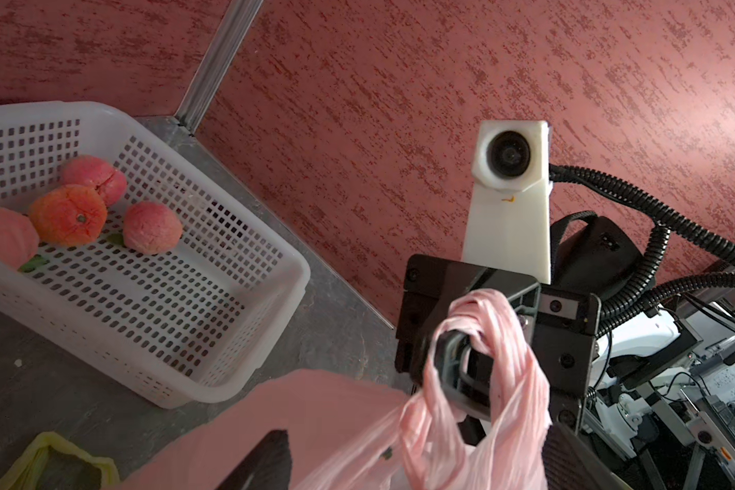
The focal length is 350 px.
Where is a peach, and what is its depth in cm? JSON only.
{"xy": [67, 214], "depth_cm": 38.4}
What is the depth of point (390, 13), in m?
0.654
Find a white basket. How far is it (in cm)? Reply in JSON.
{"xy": [177, 320], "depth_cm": 45.1}
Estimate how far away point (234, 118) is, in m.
0.770
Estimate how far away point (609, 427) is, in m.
1.237
